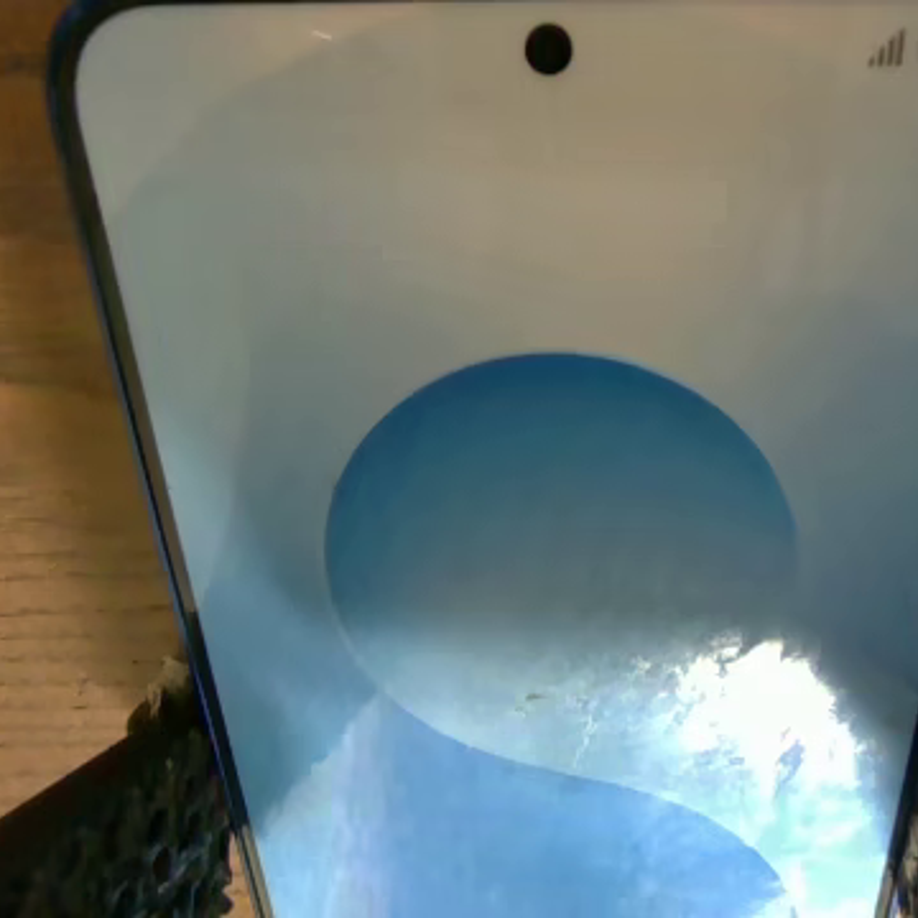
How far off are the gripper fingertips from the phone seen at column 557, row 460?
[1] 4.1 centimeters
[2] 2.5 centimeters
1
